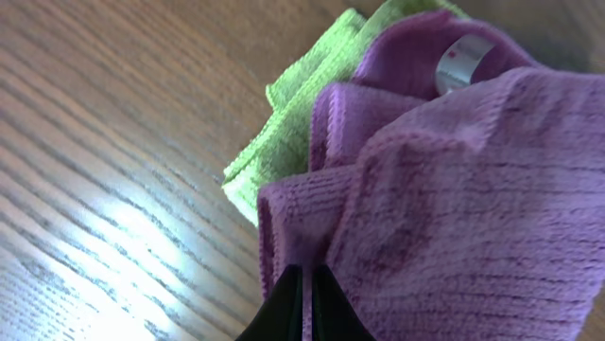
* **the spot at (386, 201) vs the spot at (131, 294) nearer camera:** The spot at (386, 201).
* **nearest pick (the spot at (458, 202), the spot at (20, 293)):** The spot at (458, 202).
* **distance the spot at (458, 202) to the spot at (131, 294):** 16.1cm.
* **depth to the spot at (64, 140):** 14.7cm.
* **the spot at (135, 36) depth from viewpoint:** 14.7cm.
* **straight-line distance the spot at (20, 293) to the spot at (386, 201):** 18.3cm.
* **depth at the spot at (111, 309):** 15.8cm.
